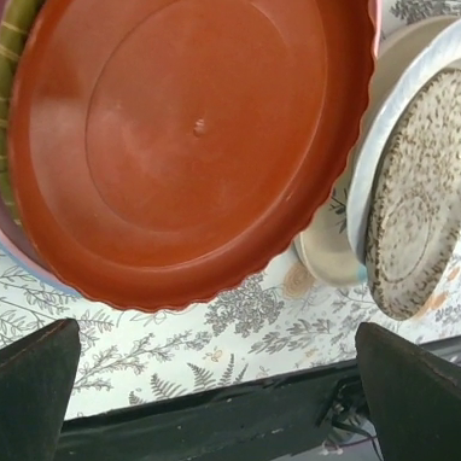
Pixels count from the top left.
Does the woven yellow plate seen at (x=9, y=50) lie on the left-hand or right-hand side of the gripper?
left
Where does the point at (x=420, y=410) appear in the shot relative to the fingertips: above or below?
below
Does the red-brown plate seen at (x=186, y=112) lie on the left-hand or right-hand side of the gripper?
left
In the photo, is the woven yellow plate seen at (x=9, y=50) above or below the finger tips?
above
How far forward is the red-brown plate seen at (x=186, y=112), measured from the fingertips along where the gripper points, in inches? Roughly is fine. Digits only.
4
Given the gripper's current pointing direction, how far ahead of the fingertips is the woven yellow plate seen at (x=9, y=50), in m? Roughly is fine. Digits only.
0.06
